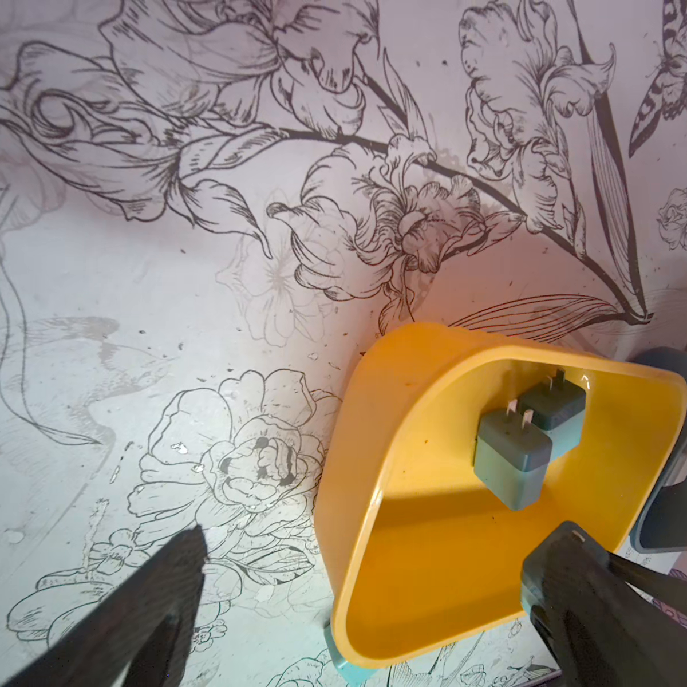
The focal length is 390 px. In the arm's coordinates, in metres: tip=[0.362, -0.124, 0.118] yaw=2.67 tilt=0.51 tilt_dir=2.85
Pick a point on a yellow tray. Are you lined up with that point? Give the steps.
Yellow tray: pixel (422, 545)
Going straight down, the gripper lands at: (267, 373)
Error right in the picture ≈ 0.085 m
Error up in the picture ≈ -0.136 m
Picture right, in the arm's axes = (cos(yaw), sin(yaw)) = (cos(2.67), sin(2.67)) = (-0.891, 0.454)
Picture up, in the arm's axes = (-sin(yaw), cos(yaw)) = (-0.454, -0.891)
Move = error right × picture right + error up × picture up = 0.085 × (-0.891, 0.454) + (-0.136) × (-0.454, -0.891) = (-0.014, 0.160) m
Target = tip + move = (0.362, -0.124) + (-0.014, 0.160) = (0.348, 0.036) m
Distance to move = √((-0.014)² + 0.160²) = 0.161 m
Lined up (within 0.02 m)? 0.161 ≥ 0.02, so no
